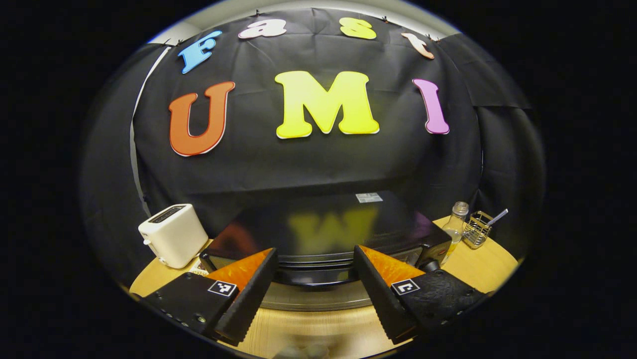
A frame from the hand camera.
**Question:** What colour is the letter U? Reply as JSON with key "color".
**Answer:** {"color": "orange-red"}

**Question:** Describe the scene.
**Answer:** A fisheye view shows a gripper's two fingers reaching over a light wooden table with a glossy black object in the middle. A white toaster sits on the left, with a small glass container and a wire holder on the right. Colourful letters hang on a black cloth backdrop behind.

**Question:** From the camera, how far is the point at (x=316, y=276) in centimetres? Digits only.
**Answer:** 12.5

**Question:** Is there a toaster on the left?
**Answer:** Yes, a white one.

